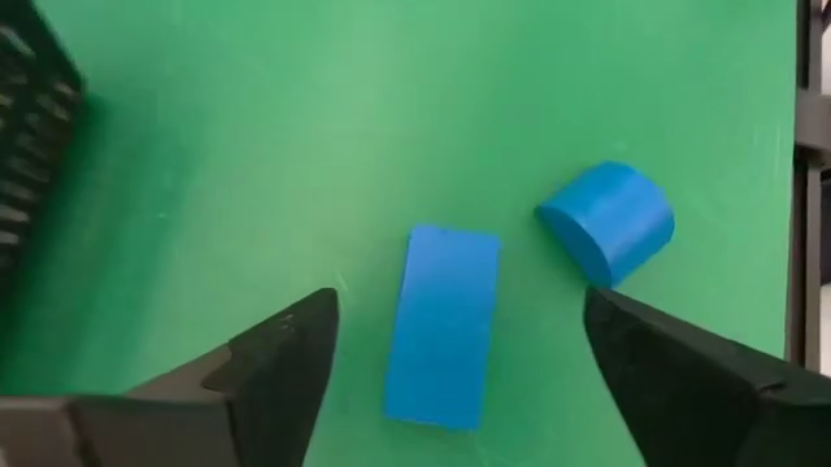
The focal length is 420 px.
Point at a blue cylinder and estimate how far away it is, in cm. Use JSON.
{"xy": [610, 219], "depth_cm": 13.2}
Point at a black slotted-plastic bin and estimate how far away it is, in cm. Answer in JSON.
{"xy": [42, 84], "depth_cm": 12.4}
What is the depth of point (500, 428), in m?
0.135
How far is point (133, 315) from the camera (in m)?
0.130
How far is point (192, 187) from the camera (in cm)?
13.8
